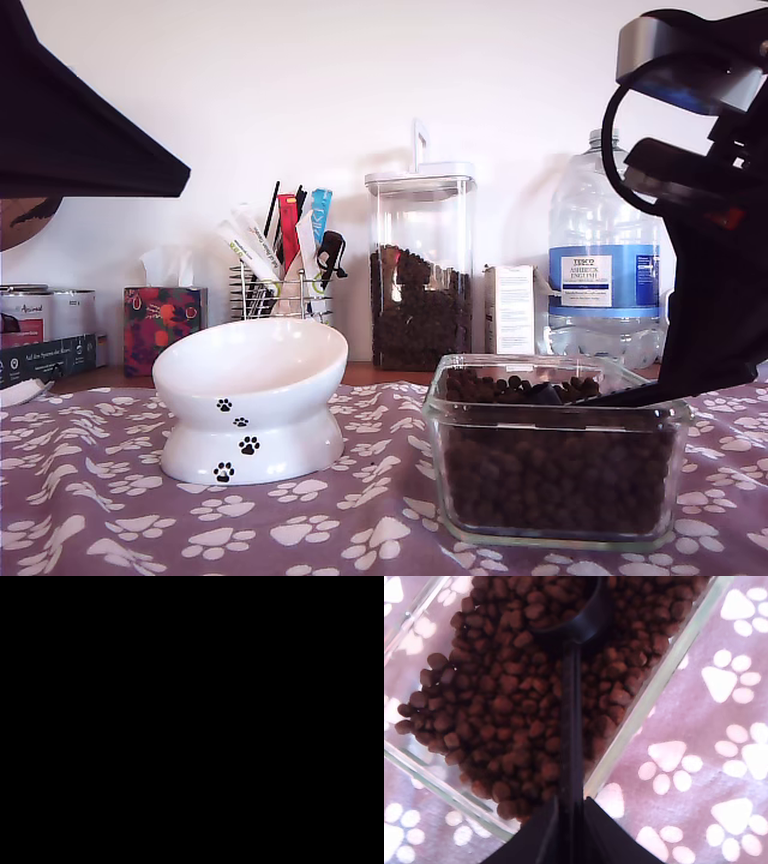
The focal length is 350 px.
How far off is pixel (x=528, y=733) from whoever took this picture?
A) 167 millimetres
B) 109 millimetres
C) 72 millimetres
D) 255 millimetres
A
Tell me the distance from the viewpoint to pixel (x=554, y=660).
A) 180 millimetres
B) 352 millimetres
A
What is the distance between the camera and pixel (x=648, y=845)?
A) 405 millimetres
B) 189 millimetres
B
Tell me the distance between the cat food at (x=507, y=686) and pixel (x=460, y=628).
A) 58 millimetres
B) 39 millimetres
B
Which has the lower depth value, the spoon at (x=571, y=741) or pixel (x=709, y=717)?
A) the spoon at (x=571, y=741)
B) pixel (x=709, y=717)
A
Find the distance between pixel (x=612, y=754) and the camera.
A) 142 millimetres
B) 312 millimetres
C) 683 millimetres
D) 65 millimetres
A
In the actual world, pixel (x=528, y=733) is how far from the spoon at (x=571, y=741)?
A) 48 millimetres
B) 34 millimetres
B
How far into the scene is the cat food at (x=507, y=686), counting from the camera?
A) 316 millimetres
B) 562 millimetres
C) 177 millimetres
C
